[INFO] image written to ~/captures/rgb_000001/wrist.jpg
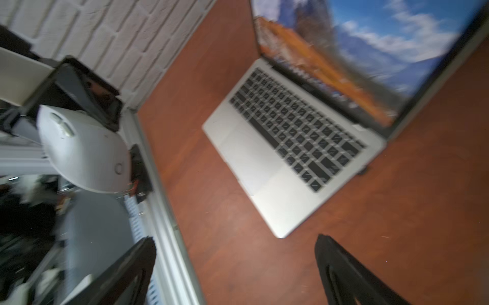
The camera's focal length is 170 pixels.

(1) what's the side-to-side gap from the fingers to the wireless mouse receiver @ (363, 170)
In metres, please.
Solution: Right 0.191 m.
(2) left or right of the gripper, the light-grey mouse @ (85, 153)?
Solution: Left.
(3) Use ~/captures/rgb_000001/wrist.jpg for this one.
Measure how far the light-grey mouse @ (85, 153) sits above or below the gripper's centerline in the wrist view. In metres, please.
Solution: Up 0.009 m.
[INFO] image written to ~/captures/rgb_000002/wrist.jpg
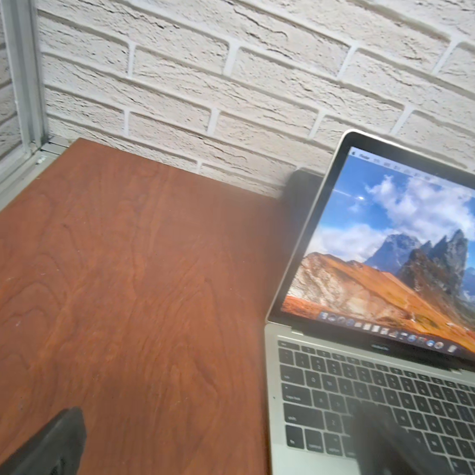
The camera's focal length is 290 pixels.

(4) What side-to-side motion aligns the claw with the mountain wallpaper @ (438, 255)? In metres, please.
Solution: Right 0.233 m.
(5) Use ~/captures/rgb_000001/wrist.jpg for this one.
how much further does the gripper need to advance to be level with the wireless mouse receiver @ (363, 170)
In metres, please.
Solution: Approximately 0.157 m.
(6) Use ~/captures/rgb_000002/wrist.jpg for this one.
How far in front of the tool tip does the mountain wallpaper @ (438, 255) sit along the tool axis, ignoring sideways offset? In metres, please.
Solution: Approximately 0.210 m.
